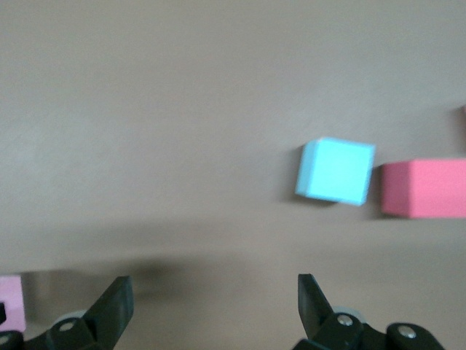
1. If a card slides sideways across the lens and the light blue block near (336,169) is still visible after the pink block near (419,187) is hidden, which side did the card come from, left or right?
right
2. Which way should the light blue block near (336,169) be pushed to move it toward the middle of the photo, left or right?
left
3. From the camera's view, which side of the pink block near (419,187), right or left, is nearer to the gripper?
left
